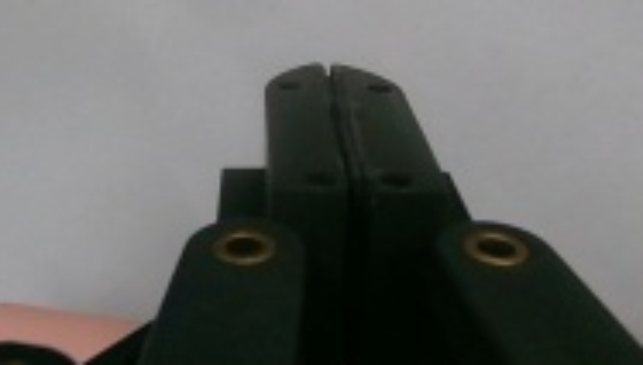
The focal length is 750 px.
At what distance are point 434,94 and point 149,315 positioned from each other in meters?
0.072

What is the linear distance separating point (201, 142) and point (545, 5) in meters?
0.083

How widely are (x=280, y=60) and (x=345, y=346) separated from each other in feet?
0.295

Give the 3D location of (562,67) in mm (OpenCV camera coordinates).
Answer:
(50, -24, 159)

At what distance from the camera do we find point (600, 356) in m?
0.061

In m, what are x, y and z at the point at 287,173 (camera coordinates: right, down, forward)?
(-0.004, -0.001, 0.082)

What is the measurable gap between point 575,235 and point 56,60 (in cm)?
11.5

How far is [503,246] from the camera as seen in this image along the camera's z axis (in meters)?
0.076

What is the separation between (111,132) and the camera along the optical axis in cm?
15.3

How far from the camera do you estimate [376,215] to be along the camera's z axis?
78 mm

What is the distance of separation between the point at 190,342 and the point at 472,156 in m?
0.097

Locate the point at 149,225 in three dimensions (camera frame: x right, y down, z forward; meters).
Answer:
(-0.033, 0.008, 0.141)

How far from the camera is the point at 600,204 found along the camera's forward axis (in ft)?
0.465

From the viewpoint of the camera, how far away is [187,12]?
172 mm

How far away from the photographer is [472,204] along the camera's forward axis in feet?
0.466

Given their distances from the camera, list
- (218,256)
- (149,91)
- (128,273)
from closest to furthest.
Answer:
(218,256) < (128,273) < (149,91)

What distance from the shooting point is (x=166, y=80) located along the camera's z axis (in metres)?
0.160

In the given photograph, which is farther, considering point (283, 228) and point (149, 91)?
point (149, 91)

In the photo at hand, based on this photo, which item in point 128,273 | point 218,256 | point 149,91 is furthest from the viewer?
point 149,91

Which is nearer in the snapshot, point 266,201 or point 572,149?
point 266,201

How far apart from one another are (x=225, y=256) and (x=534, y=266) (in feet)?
0.095

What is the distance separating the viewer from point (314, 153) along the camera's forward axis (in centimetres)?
8.7

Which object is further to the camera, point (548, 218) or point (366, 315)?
point (548, 218)
